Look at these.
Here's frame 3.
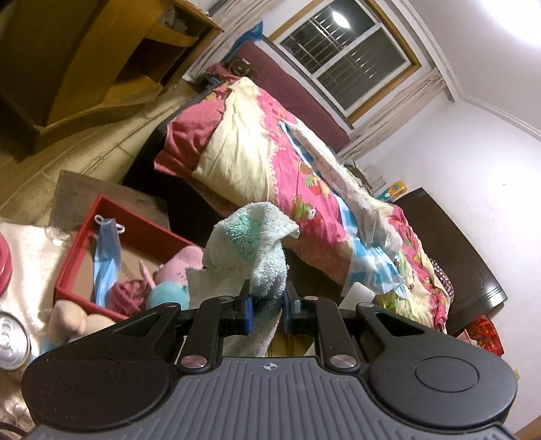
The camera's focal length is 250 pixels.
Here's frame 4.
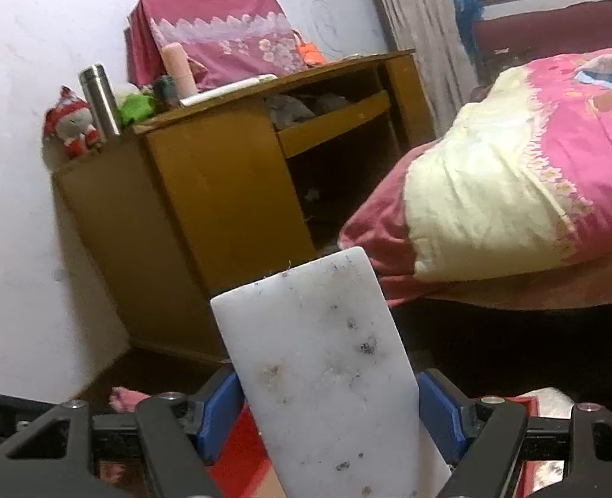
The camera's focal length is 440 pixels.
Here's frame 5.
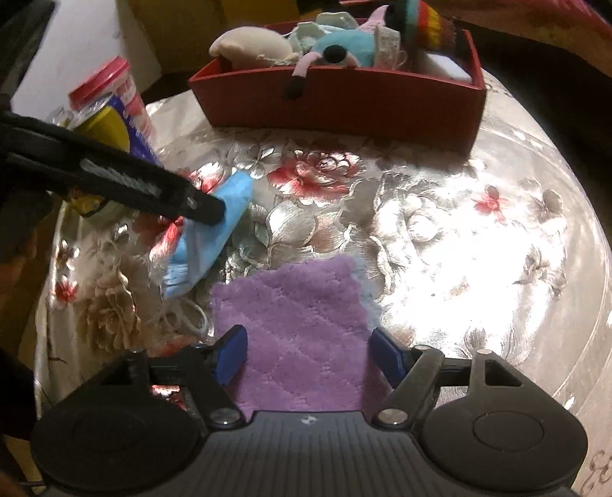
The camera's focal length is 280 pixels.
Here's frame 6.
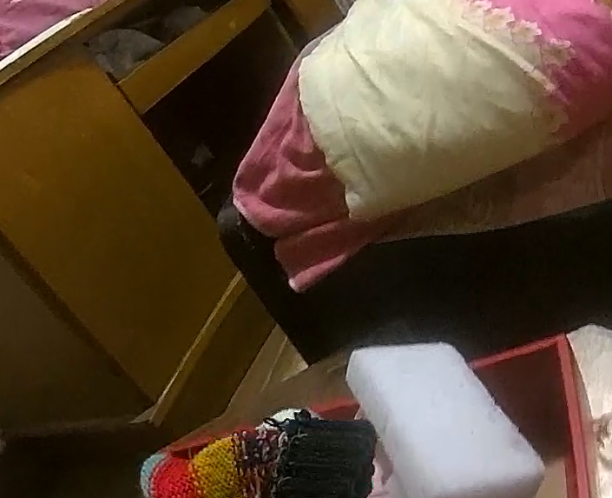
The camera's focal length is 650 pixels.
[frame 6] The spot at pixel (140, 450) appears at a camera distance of 38 inches.
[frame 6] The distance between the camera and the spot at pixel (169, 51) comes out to 44 inches.
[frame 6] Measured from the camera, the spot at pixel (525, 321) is 20 inches away.
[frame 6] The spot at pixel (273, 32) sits 60 inches from the camera.
